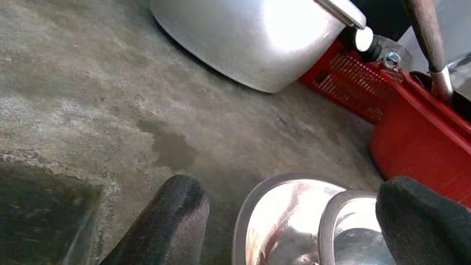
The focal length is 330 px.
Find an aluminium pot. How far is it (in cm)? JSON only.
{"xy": [259, 23], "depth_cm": 28.8}
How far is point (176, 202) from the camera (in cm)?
8.2
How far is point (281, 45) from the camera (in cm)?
30.8
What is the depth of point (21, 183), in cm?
13.7
